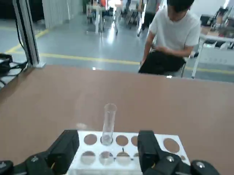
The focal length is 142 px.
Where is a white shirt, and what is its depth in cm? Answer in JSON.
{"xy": [172, 34], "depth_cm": 134.3}
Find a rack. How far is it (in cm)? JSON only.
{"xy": [166, 144], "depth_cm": 26.4}
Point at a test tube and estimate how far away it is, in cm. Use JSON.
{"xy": [108, 123], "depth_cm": 21.7}
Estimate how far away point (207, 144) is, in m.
0.389
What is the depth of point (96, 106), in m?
0.467
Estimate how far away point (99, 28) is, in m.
4.626
